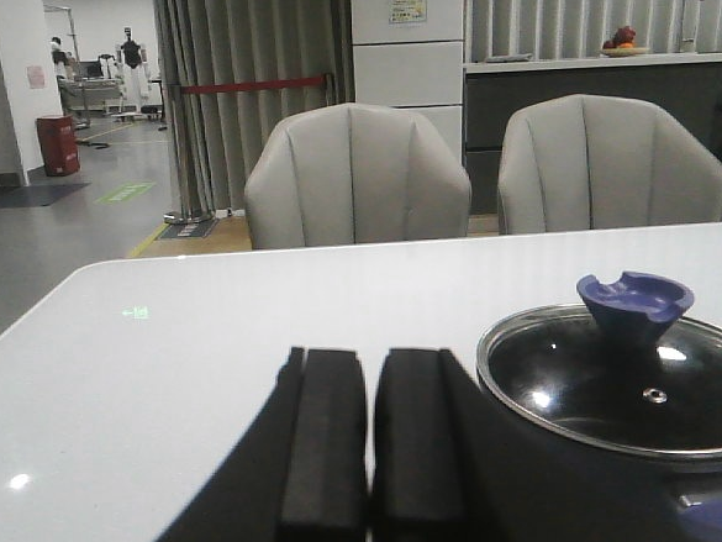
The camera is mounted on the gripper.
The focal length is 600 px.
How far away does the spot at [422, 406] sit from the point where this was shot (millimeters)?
100 mm from the camera.
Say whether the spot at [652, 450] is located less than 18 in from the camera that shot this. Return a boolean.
true
